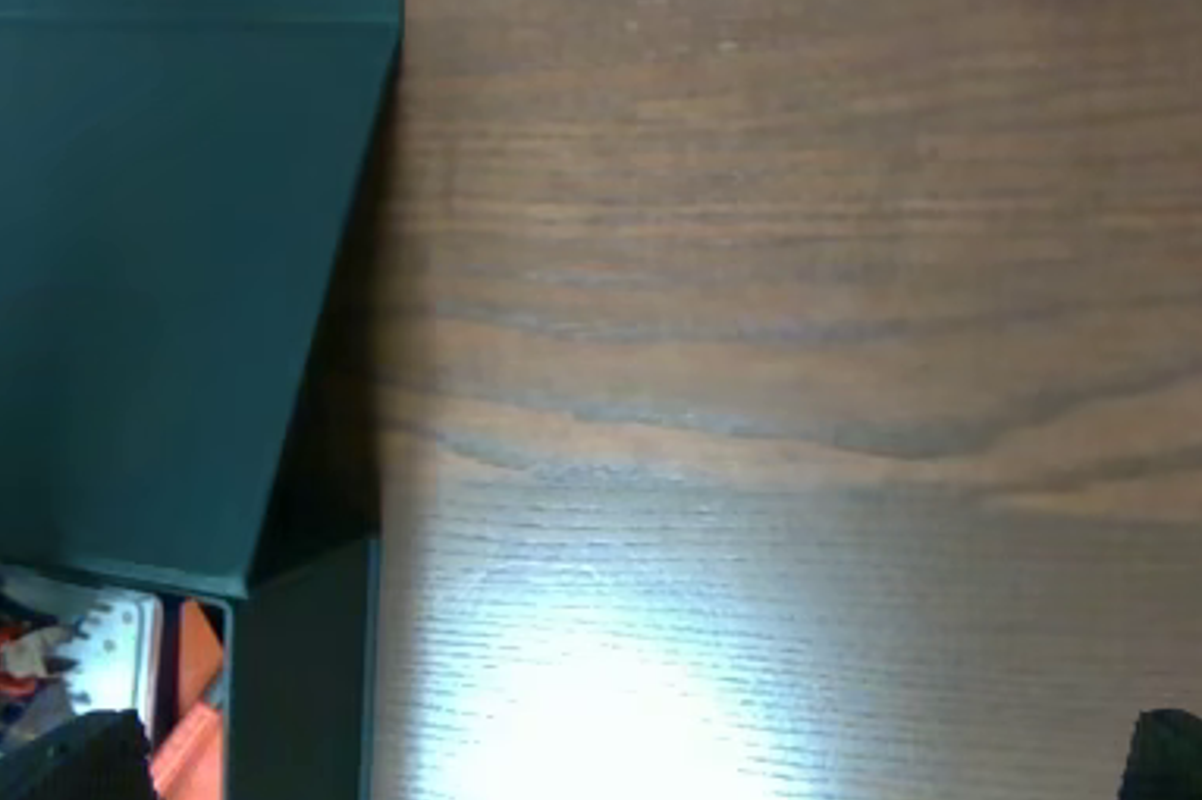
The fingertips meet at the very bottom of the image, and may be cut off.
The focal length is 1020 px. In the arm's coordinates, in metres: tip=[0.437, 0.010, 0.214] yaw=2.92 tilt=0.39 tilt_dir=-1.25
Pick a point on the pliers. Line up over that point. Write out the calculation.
Pliers: at (20, 647)
Spot straight below the gripper: (784, 468)
Gap right in the image ~ -0.253 m
Gap up in the image ~ -0.065 m
Image right, in the arm's axes = (cos(yaw), sin(yaw)) = (cos(2.92), sin(2.92)) = (-0.976, 0.220)
Image up, in the arm's axes = (-sin(yaw), cos(yaw)) = (-0.220, -0.976)
Move = gap right * image right + gap up * image up = -0.253 * (-0.976, 0.220) + (-0.065) * (-0.220, -0.976) = (0.261, 0.008) m
New position = tip + move = (0.437, 0.010) + (0.261, 0.008) = (0.698, 0.018) m
Distance to move = sqrt(0.261**2 + 0.008**2) = 0.261 m
Lined up before moving (within 0.02 m)? 0.261 >= 0.02, so no
